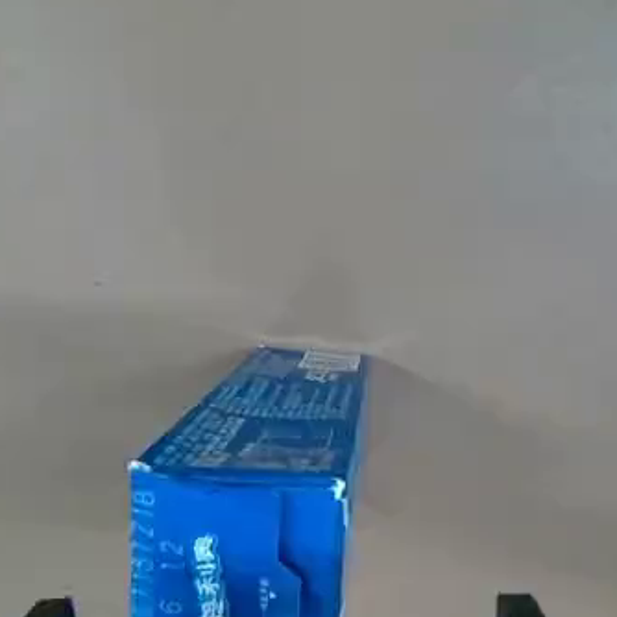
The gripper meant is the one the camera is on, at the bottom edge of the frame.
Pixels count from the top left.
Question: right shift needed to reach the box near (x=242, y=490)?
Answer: no

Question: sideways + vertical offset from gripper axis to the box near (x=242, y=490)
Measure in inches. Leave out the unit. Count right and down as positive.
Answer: (-0.5, -0.8)

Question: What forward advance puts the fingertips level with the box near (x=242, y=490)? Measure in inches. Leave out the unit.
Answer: 0.6

